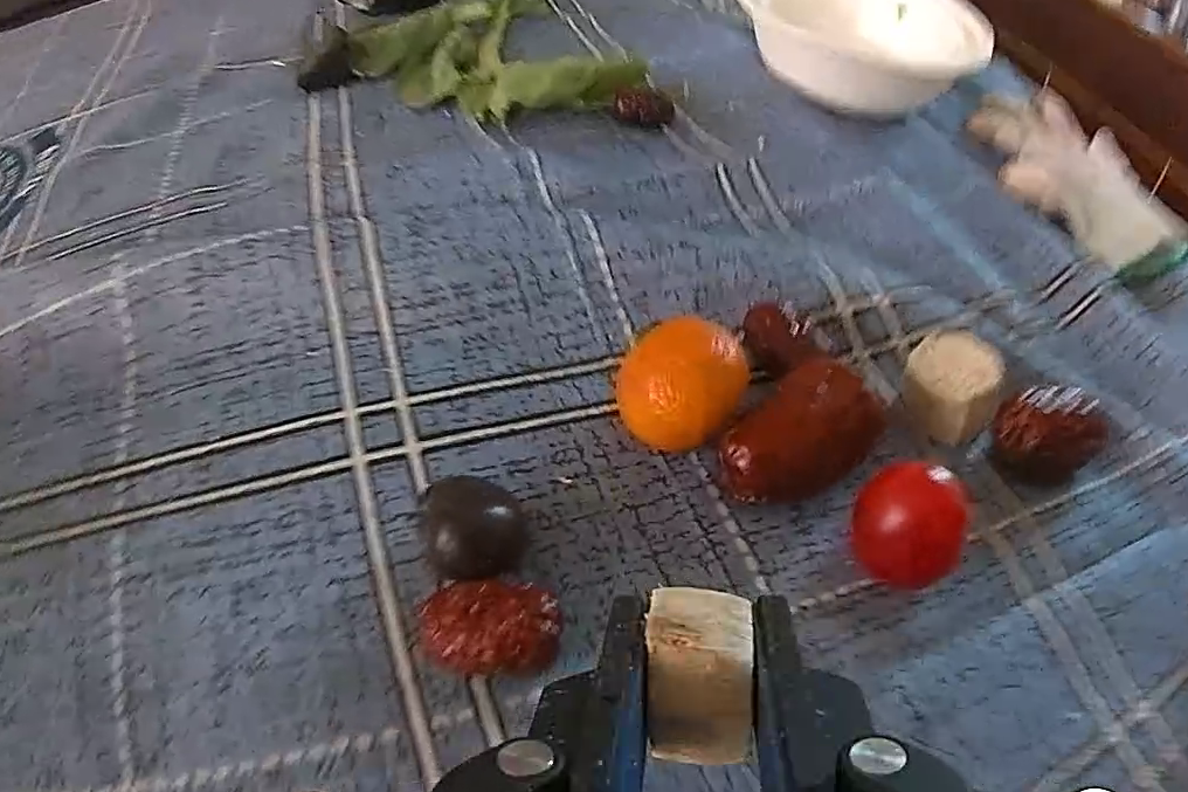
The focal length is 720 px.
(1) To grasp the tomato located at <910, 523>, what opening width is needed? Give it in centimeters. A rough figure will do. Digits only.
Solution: 3
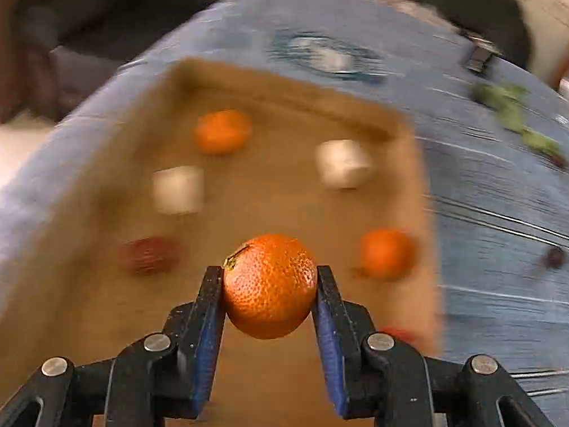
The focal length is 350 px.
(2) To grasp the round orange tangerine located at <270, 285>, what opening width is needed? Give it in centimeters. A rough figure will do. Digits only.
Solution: 3
